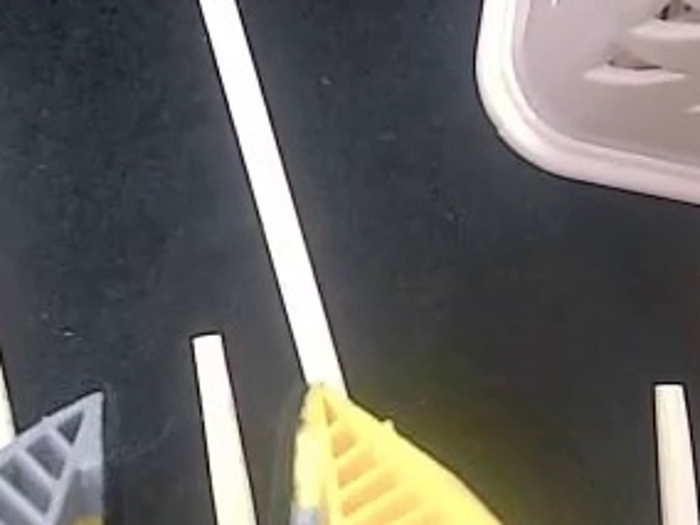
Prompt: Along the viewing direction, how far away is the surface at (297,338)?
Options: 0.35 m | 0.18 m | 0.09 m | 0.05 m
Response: 0.18 m

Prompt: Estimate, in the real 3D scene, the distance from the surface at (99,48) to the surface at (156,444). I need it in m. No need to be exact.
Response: 0.07 m

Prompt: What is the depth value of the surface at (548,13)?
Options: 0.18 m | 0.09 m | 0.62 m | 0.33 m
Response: 0.18 m

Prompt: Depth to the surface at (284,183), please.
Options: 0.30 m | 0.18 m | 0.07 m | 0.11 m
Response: 0.18 m

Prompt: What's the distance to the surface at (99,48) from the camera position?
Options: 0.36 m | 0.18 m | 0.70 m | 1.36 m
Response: 0.18 m

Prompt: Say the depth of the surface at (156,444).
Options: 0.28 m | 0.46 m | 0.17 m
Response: 0.17 m

